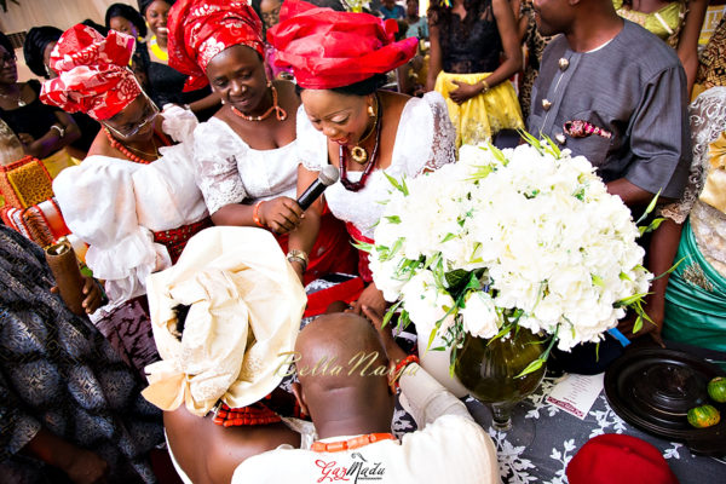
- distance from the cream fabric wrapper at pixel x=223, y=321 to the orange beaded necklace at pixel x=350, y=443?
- It's about 0.31 meters.
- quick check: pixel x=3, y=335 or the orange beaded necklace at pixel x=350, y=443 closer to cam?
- Pretty sure it's the orange beaded necklace at pixel x=350, y=443.
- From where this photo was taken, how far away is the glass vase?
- Its depth is about 0.89 meters.
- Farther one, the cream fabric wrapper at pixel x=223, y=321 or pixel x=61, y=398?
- Pixel x=61, y=398 is further away.
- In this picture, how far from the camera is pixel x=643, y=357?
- Close to 1.06 meters.
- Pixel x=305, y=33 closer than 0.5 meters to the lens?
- No
